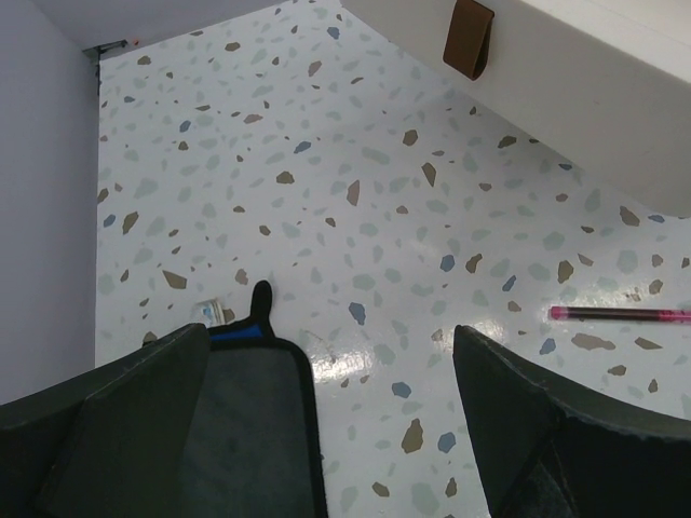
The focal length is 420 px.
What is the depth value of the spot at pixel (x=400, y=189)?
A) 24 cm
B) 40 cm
B
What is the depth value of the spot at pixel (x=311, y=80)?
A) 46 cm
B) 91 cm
A
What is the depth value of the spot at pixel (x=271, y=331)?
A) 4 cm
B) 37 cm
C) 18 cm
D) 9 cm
B
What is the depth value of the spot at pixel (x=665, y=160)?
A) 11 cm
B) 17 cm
B
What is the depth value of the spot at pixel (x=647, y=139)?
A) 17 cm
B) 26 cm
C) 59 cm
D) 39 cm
A
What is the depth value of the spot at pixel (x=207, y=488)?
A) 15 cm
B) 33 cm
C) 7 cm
B
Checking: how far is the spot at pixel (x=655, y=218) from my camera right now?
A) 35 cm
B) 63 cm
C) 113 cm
A
